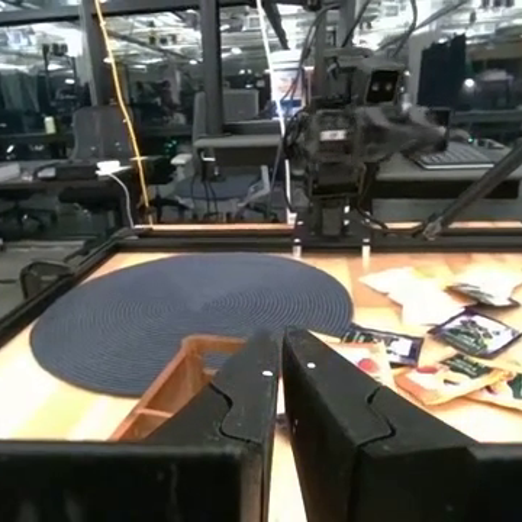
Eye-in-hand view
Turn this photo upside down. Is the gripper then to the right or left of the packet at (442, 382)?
right
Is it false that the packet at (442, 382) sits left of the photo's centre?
yes
